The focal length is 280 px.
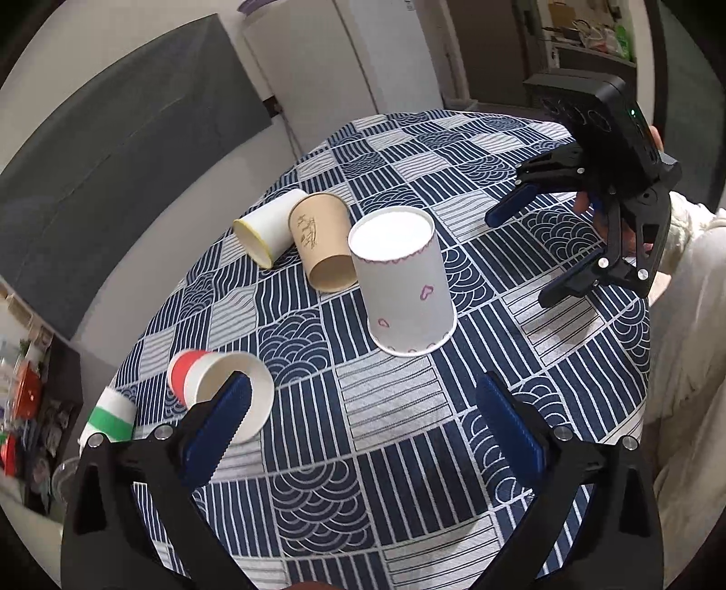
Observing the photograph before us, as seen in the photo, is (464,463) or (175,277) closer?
(464,463)

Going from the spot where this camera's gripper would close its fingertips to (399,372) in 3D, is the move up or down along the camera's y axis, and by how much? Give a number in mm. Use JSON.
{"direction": "down", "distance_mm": 23}

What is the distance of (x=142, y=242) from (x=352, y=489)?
3.199ft

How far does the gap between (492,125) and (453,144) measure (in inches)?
5.09

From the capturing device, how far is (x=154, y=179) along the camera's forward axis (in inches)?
26.72

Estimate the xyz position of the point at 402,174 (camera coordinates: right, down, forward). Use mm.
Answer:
(59, -177, 379)

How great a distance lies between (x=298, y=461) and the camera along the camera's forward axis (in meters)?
0.180

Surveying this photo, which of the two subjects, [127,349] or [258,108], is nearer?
[127,349]

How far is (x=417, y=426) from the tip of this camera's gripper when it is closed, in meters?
0.080

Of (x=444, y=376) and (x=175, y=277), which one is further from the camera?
(x=175, y=277)

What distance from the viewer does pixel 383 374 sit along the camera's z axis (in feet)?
0.680

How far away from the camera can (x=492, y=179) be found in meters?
0.316

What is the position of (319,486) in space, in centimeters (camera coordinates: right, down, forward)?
(-3.0, 13.6, 16.4)

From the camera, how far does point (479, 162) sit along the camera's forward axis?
348 mm

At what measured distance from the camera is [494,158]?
1.129ft

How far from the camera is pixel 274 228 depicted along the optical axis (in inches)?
11.63

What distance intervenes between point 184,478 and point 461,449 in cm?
16.1

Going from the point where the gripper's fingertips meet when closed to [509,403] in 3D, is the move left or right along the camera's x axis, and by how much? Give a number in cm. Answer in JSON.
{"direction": "right", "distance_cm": 5.2}

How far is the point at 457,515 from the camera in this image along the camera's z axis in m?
0.127

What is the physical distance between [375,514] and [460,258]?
22.7 cm

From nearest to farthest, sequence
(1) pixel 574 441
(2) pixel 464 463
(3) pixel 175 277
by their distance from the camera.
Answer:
(1) pixel 574 441, (2) pixel 464 463, (3) pixel 175 277

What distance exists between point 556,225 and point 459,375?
19.5 centimetres

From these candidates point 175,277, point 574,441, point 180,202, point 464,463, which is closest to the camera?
point 574,441

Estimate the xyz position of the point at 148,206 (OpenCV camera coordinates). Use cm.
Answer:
(-71.2, -29.7, 69.6)

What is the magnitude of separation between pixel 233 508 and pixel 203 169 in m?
1.023

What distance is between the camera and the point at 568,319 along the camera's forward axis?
180mm

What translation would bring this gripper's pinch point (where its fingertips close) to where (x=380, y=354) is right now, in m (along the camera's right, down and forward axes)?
(0.014, 0.012, 0.088)
